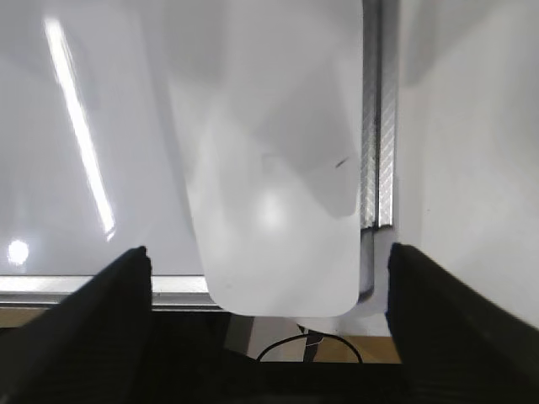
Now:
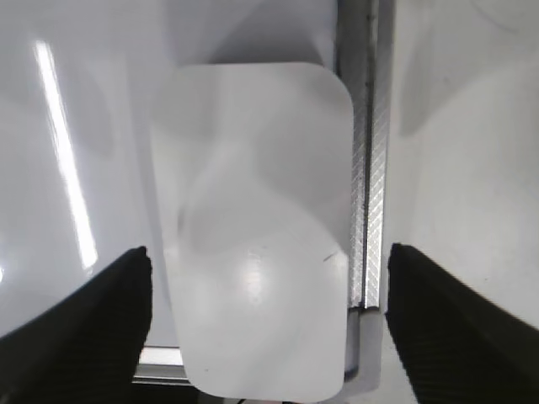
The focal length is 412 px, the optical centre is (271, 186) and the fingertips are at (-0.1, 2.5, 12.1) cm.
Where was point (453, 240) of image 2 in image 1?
[466, 157]
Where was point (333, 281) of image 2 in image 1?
[346, 188]
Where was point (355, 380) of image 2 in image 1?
[370, 300]
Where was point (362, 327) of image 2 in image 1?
[376, 246]
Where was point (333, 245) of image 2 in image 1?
[346, 150]
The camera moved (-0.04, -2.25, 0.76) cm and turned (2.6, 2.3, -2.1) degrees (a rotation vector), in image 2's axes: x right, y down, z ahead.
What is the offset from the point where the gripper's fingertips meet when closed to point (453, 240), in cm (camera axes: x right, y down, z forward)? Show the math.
In image 1: (466, 157)
Lens distortion: small
Corrected for the turn = (466, 157) rotated by (-2.6, -2.3, 2.1) degrees = (446, 183)
Parallax in y = 183 - 240 = -57 px
Pixels from centre = 183 - 186 = -3 px
Depth = (focal length * move down - pixels from centre * move ahead) / parallax = (412 * (-2.25) - (-3) * 0.76) / (-57) = (-927 - (-2.28)) / (-57) = -924.72 / (-57) = 16.2 cm
Right of the camera = (x - centre x) * depth / focal length = (453 - 271) * 16.2 / 412 = 7.2 cm
Down from the camera = (y - centre y) * depth / focal length = (240 - 186) * 16.2 / 412 = 2.1 cm
From the fingertips = (right, down, depth) - fingertips = (7.2, 2.1, 16.2) - (-0.1, 2.5, 12.1) = (7.3, -0.4, 4.1) cm
If I closed now, would that point be between the fingertips? no
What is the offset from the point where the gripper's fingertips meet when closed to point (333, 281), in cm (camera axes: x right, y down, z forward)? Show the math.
In image 1: (346, 188)
Lens distortion: small
Corrected for the turn = (346, 188) rotated by (-2.6, -2.3, 2.1) degrees = (329, 209)
Parallax in y = 209 - 281 = -72 px
Pixels from centre = 209 - 186 = 23 px
Depth = (focal length * move down - pixels from centre * move ahead) / parallax = (412 * (-2.25) - 23 * 0.76) / (-72) = (-927 - 17.48) / (-72) = -944.48 / (-72) = 13.1 cm
Right of the camera = (x - centre x) * depth / focal length = (333 - 271) * 13.1 / 412 = 2.0 cm
Down from the camera = (y - centre y) * depth / focal length = (281 - 186) * 13.1 / 412 = 3.0 cm
From the fingertips = (right, down, depth) - fingertips = (2.0, 3.0, 13.1) - (-0.1, 2.5, 12.1) = (2.1, 0.5, 1.0) cm
If I closed now, would that point be between the fingertips? maybe
